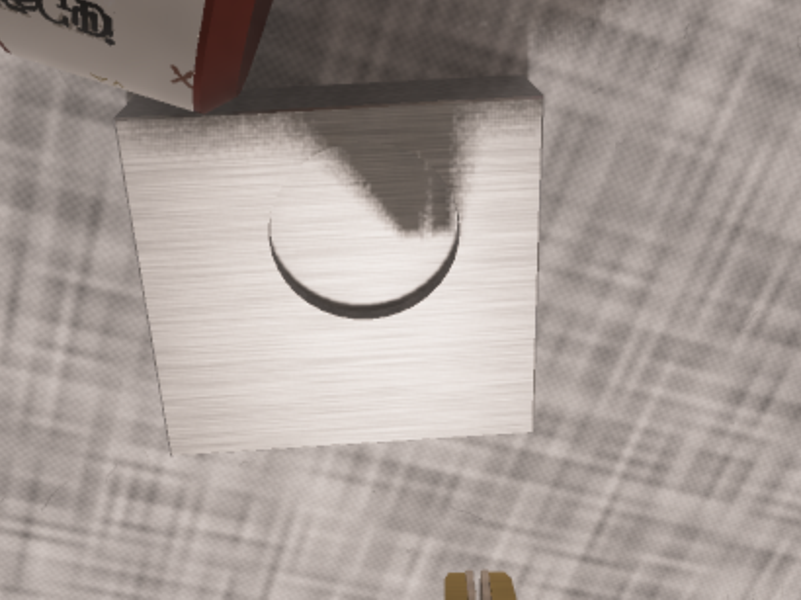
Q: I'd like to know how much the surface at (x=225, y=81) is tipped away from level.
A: 67°
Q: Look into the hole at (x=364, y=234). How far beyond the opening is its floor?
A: 4 millimetres
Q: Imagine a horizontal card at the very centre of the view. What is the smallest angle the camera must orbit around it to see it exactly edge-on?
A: 63°
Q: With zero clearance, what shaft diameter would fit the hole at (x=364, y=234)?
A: 38 millimetres
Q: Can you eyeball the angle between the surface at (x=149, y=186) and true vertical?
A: 90°
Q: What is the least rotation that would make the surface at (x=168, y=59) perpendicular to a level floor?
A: 46°
